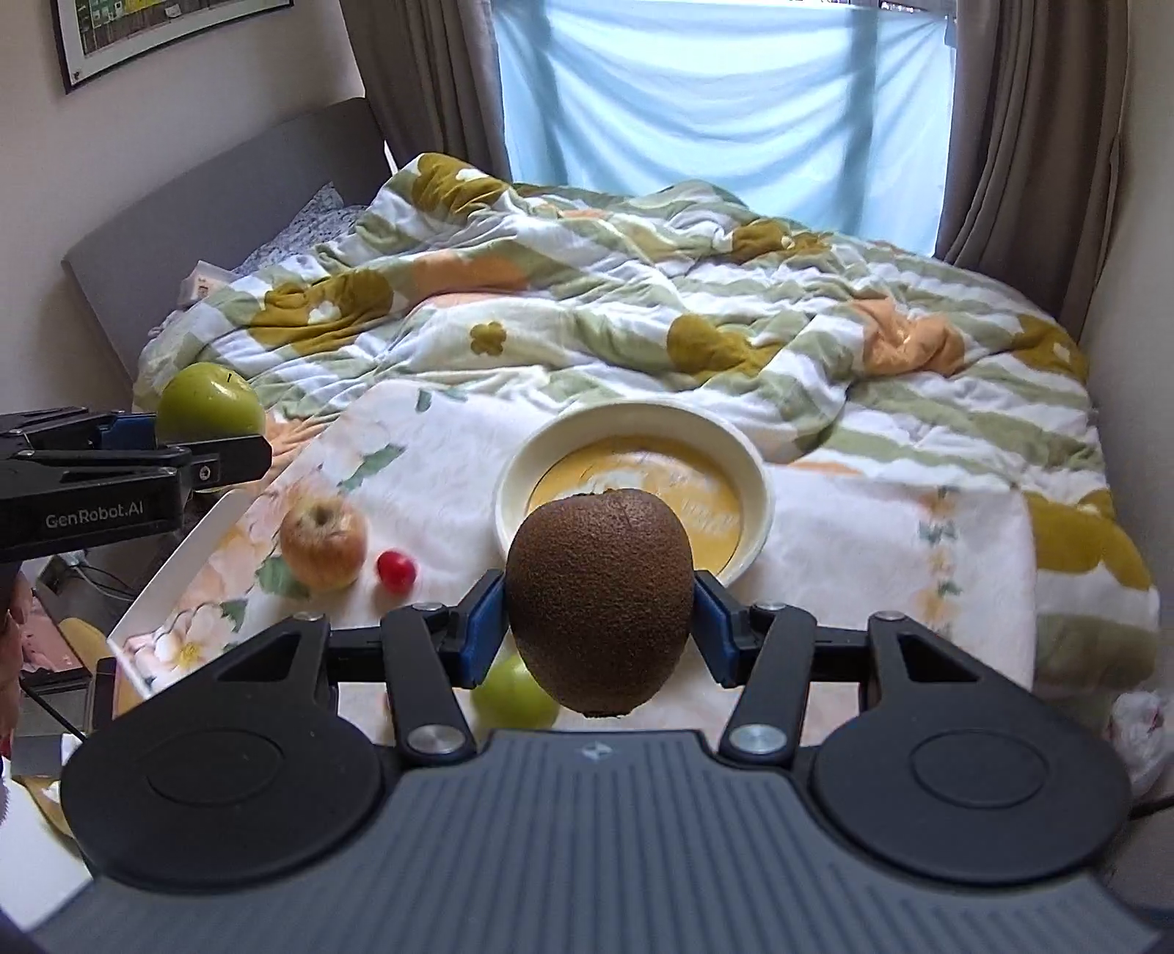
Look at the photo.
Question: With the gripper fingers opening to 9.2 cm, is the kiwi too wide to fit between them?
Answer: no

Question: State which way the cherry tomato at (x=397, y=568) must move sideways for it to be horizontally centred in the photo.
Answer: right

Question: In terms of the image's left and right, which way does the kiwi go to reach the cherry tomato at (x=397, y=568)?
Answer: left

